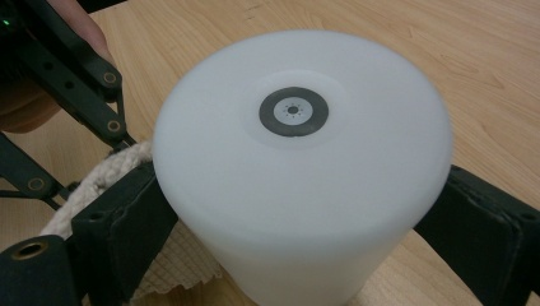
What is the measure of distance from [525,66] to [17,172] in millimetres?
363

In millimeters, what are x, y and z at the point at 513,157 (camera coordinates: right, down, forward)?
(174, 3, 196)

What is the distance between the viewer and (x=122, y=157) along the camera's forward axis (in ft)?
0.371

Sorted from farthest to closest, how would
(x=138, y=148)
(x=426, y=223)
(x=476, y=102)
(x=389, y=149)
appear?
1. (x=476, y=102)
2. (x=138, y=148)
3. (x=426, y=223)
4. (x=389, y=149)

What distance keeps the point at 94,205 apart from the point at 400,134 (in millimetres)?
74

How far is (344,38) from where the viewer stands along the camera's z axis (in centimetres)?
8.5

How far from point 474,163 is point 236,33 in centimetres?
27.0

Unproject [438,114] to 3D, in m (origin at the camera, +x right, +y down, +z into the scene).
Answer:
(0.042, -0.010, 0.068)

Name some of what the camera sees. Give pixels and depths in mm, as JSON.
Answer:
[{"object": "white cylinder", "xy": [299, 160], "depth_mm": 63}]

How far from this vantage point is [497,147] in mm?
202

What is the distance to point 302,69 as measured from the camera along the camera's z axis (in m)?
0.080

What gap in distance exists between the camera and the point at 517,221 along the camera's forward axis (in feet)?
0.198

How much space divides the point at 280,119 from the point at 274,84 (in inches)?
0.50

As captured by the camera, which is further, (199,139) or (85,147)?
(85,147)

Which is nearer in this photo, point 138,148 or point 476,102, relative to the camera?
point 138,148

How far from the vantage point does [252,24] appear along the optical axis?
33.4cm

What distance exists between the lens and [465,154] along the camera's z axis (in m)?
0.201

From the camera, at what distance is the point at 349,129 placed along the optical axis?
6.7cm
